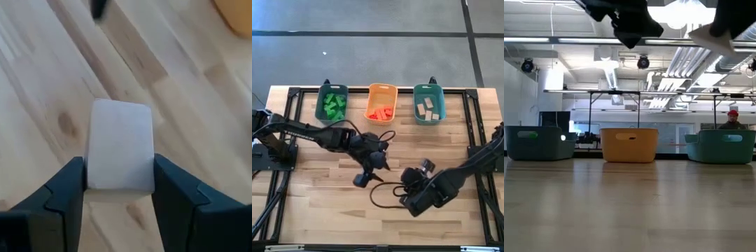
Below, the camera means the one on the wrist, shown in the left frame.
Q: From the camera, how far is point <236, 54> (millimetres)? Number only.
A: 355
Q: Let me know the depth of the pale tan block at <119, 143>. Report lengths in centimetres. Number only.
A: 11.0
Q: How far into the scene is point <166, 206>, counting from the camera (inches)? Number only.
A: 3.3
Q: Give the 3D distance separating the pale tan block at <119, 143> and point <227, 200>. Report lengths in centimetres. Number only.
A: 5.4
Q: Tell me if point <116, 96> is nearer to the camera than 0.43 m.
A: yes
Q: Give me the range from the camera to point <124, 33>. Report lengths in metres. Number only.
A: 0.322
